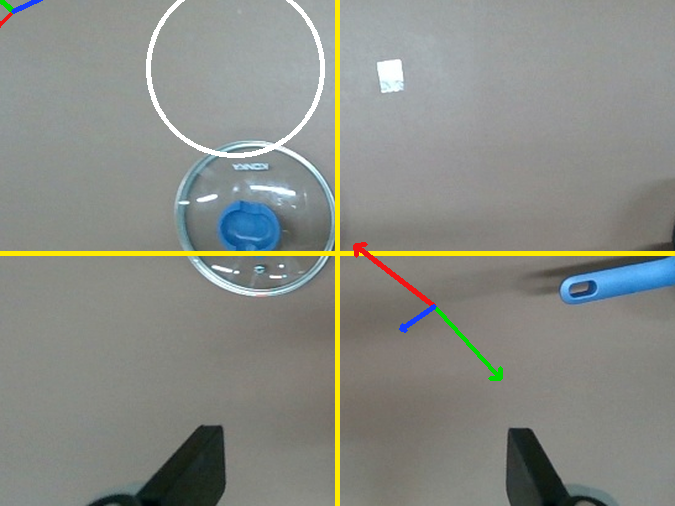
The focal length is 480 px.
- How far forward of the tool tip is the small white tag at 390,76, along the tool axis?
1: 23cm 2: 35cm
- 2: 35cm
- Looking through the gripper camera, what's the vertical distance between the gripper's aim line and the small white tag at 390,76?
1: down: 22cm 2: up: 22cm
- 2: up: 22cm
